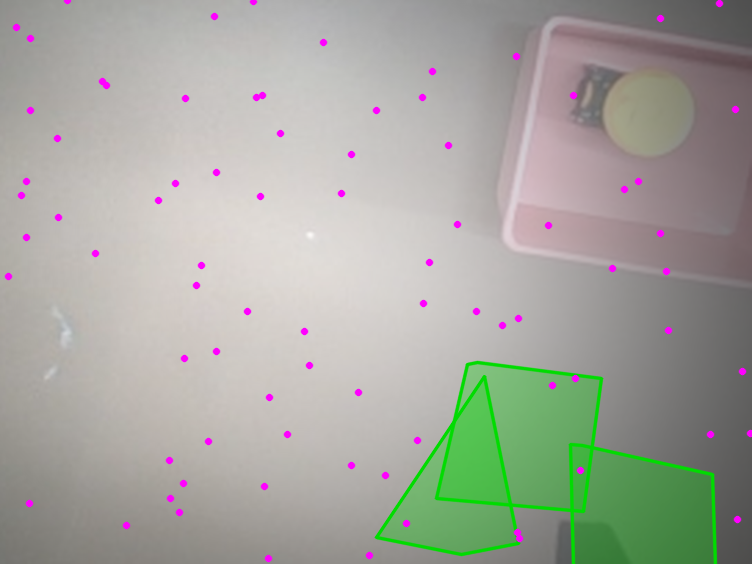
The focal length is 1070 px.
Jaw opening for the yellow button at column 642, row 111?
0.038 metres
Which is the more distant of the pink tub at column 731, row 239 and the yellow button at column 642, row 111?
the pink tub
